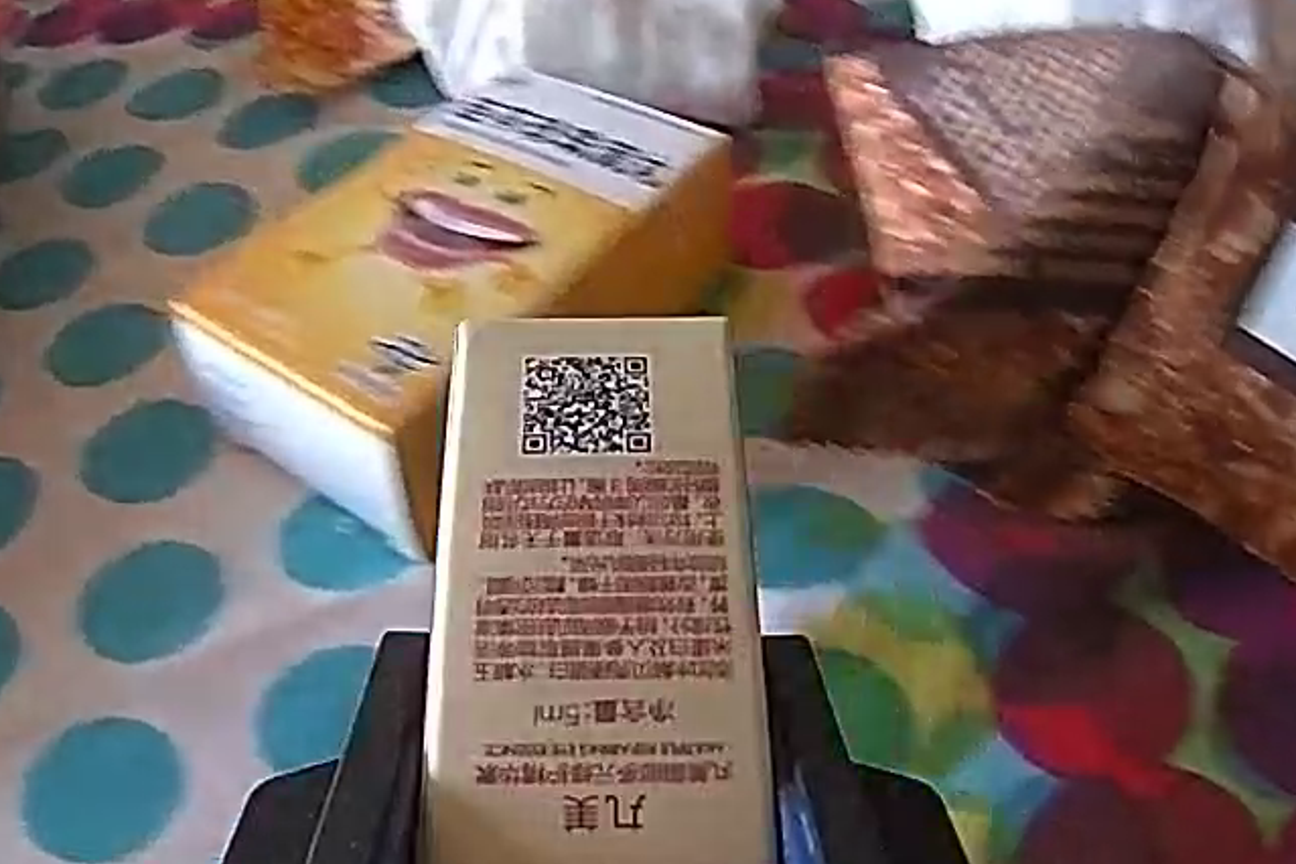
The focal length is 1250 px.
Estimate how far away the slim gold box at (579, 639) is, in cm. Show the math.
Actual size: about 2.8 cm
Edges: (433, 639), (759, 639)
Size in the image = 759 - 433 = 326 px
Depth = focal length * actual size / size in the image = 1250 * 2.8 / 326 = 10.7 cm
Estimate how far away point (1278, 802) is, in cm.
14.2
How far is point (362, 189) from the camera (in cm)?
21.0
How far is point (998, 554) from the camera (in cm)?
17.8
